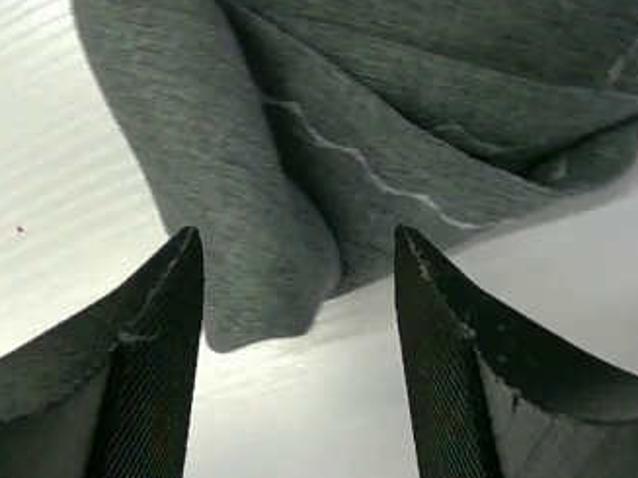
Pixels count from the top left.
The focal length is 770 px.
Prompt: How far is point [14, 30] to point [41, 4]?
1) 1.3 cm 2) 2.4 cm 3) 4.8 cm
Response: 1

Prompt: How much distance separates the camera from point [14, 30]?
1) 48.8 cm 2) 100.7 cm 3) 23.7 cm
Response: 3

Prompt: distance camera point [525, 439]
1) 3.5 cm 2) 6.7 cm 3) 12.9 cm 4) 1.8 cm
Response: 2

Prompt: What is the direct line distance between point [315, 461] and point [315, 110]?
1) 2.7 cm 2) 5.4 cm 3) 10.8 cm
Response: 3

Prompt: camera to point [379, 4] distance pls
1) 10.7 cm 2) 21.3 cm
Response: 2

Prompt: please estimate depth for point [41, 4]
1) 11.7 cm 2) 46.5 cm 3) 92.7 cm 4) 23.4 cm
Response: 4

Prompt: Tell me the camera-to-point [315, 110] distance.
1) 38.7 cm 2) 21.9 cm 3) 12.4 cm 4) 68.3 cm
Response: 2

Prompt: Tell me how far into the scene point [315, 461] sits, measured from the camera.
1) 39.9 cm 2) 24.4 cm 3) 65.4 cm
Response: 2

